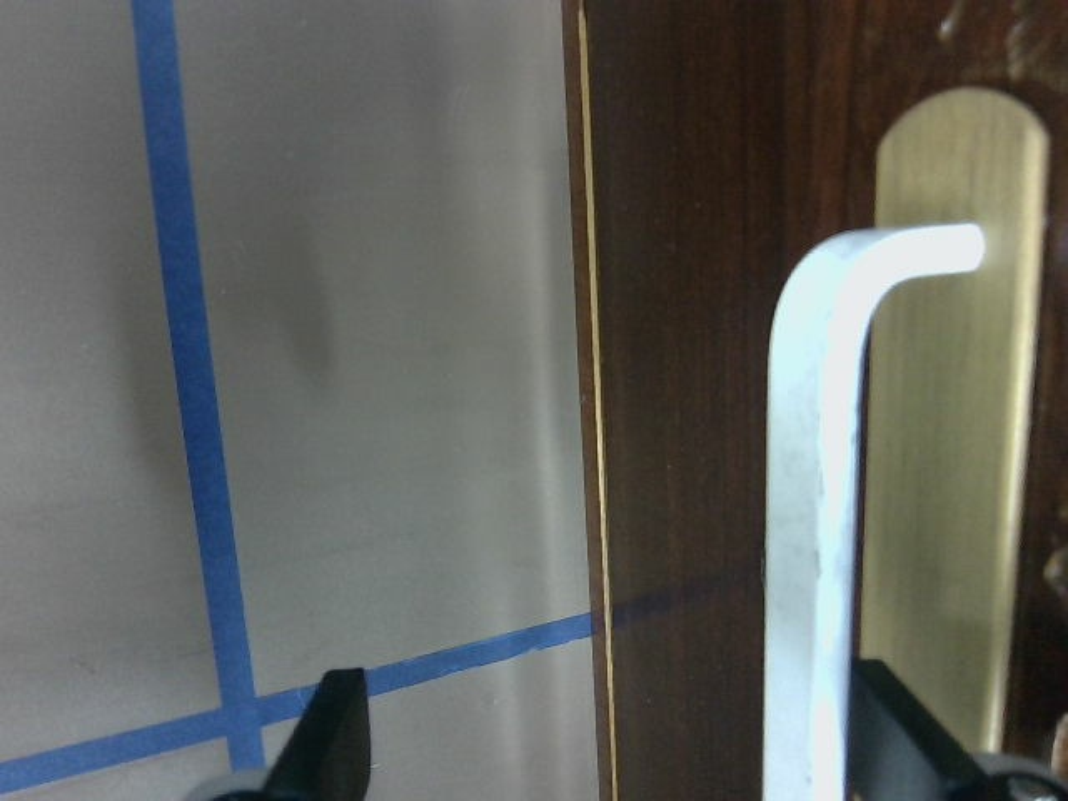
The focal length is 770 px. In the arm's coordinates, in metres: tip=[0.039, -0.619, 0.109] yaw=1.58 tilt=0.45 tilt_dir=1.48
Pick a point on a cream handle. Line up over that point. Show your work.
Cream handle: at (813, 499)
Spot straight below the gripper: (432, 529)
Offset right in the image ≈ 0.013 m
Offset up in the image ≈ 0.049 m
Image right, in the arm's axes = (cos(yaw), sin(yaw)) = (cos(1.58), sin(1.58)) = (-0.009, 1.000)
Image up, in the arm's axes = (-sin(yaw), cos(yaw)) = (-1.000, -0.009)
Move = offset right * image right + offset up * image up = 0.013 * (-0.009, 1.000) + 0.049 * (-1.000, -0.009) = (-0.049, 0.013) m
New position = tip + move = (0.039, -0.619) + (-0.049, 0.013) = (-0.010, -0.606) m
Distance to move = sqrt((-0.049)^2 + 0.013^2) = 0.051 m
Lined up to begin with (within 0.02 m)? 0.051 >= 0.02, so no
